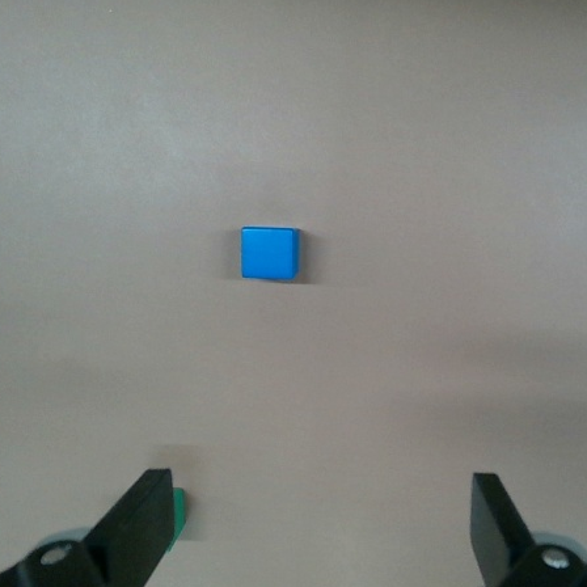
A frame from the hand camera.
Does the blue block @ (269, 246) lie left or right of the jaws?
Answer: left
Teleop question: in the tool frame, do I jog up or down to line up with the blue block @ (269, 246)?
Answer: up
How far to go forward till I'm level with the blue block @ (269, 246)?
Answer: 0.323 m
